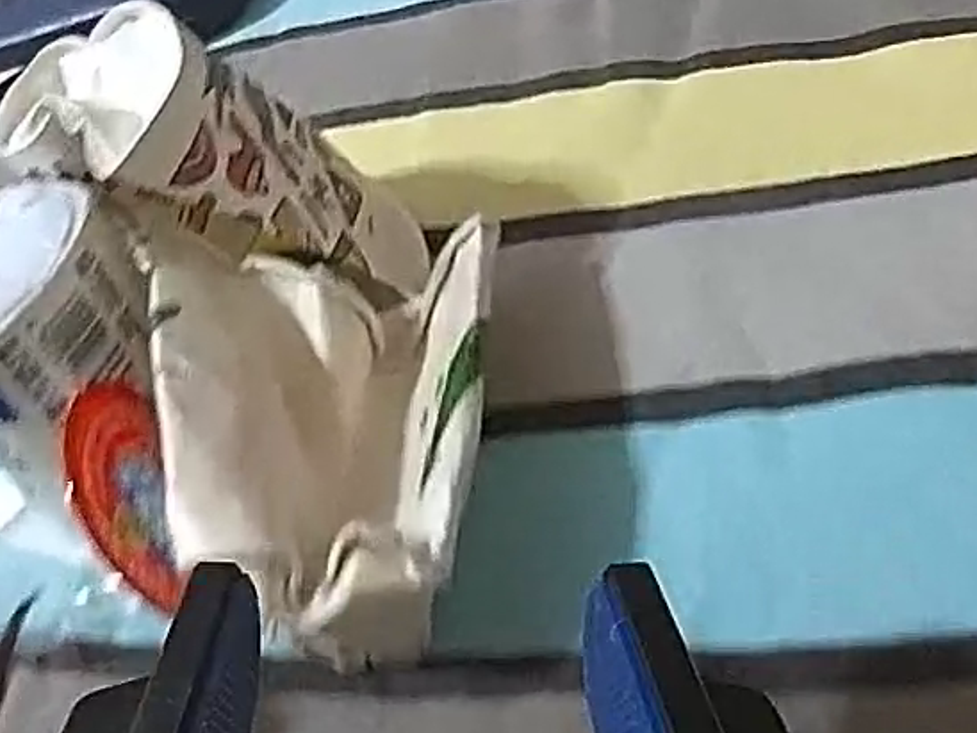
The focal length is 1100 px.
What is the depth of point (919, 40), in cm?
23.2
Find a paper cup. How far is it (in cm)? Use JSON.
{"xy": [132, 106], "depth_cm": 18.5}
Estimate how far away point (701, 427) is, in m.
0.186
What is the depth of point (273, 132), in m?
0.211
